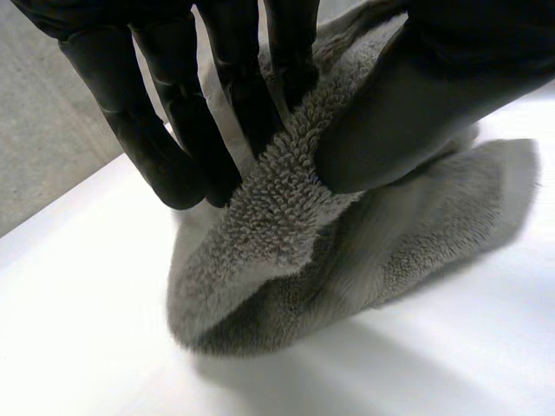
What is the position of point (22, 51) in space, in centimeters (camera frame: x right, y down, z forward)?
(-42.2, -26.4, 55.8)

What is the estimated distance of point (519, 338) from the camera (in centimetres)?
18.2

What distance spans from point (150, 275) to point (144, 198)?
0.575ft

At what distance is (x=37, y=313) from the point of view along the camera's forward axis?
34.9cm

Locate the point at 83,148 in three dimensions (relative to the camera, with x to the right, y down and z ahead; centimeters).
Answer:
(-37.2, -11.9, 64.6)

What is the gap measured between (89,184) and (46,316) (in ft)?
1.106

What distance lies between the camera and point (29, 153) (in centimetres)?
59.2

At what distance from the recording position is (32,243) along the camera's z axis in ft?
1.657

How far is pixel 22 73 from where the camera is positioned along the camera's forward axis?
56.4 cm

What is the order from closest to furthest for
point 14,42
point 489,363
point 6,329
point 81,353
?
point 489,363 < point 81,353 < point 6,329 < point 14,42

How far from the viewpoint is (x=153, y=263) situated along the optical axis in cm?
34.3

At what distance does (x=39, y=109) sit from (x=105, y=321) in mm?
478

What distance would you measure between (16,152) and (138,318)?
482 millimetres

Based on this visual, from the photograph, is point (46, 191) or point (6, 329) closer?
point (6, 329)

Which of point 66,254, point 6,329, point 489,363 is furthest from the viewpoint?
point 66,254

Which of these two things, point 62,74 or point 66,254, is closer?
point 66,254

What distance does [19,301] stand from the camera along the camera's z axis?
382mm

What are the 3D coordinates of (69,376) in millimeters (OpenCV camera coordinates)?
(-164, 130, 265)

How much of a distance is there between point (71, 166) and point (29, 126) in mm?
92

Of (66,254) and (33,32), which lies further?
(33,32)

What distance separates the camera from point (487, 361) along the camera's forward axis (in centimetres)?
17.7

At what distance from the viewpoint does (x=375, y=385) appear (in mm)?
185

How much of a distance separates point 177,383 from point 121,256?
0.634 ft
